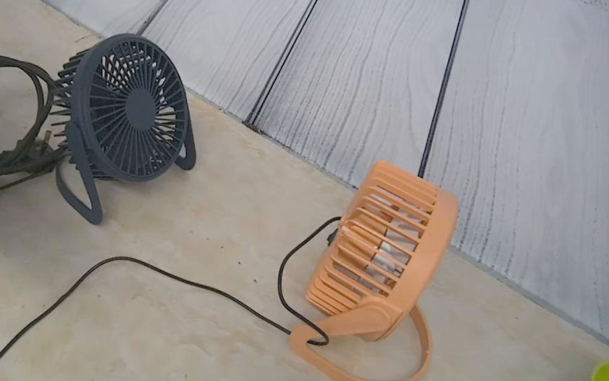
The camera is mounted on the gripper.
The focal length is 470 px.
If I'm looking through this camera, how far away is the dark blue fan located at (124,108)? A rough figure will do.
Approximately 16 in
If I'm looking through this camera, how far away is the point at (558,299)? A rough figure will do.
Approximately 23 in
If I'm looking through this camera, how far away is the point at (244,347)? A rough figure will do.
Approximately 15 in
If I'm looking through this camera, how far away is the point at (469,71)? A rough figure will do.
Approximately 21 in
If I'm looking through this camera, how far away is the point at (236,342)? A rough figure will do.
Approximately 15 in
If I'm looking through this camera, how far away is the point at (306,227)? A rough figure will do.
Approximately 20 in
